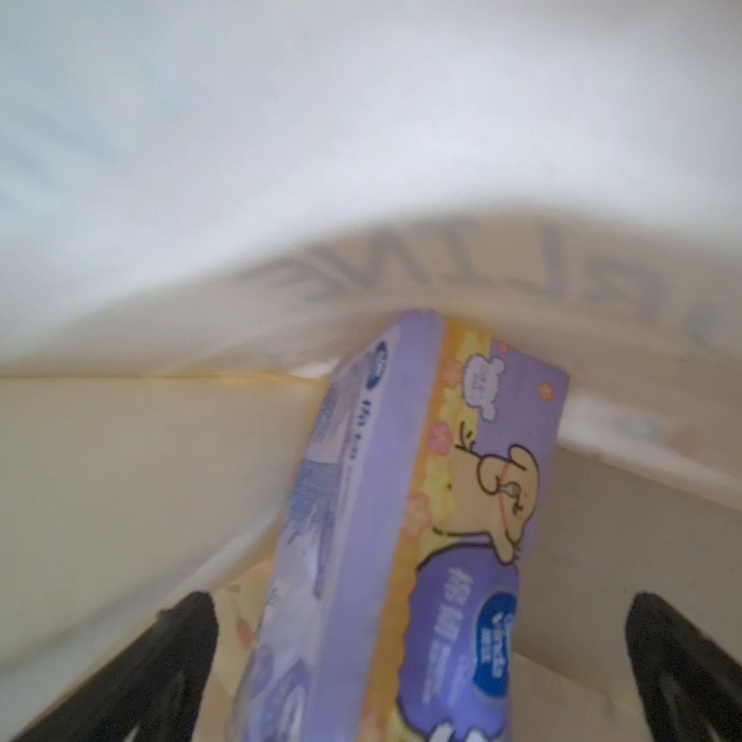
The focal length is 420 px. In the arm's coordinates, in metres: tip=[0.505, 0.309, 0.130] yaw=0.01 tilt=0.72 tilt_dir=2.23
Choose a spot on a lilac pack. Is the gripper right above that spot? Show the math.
Lilac pack: pixel (417, 514)
Going straight down, the gripper lands at: (419, 611)
Offset right in the image ≈ -0.002 m
Offset up in the image ≈ 0.020 m
Image right, in the arm's axes = (cos(yaw), sin(yaw)) = (cos(0.01), sin(0.01)) = (1.000, 0.010)
Image up, in the arm's axes = (-sin(yaw), cos(yaw)) = (-0.010, 1.000)
Move = offset right × image right + offset up × image up = -0.002 × (1.000, 0.010) + 0.020 × (-0.010, 1.000) = (-0.002, 0.020) m
Target = tip + move = (0.505, 0.309) + (-0.002, 0.020) = (0.503, 0.329) m
Length of the move = √((-0.002)² + 0.020²) = 0.02010 m
Lined up (within 0.02 m)? 0.02010 ≥ 0.02, so no
